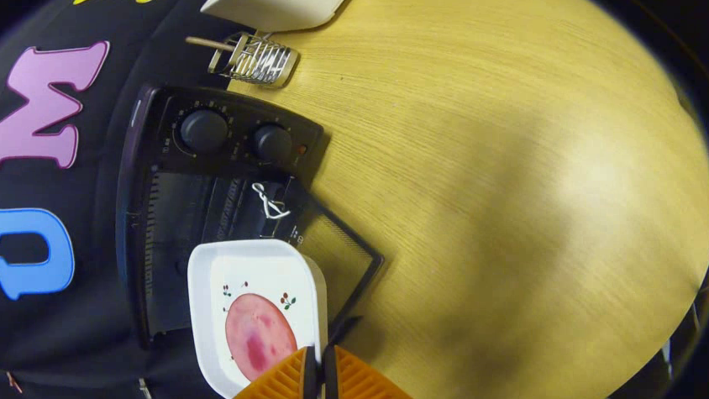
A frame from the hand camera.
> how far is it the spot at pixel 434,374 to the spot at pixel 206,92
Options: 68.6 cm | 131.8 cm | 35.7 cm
35.7 cm
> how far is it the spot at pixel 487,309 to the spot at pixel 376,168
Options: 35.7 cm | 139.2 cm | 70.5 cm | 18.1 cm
18.1 cm
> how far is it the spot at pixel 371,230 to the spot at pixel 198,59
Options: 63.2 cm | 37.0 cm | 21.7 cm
63.2 cm
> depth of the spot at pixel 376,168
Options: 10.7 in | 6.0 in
10.7 in
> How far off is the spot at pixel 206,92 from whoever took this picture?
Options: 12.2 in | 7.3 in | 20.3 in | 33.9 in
7.3 in
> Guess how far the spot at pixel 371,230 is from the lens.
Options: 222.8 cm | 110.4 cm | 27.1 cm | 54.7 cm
27.1 cm
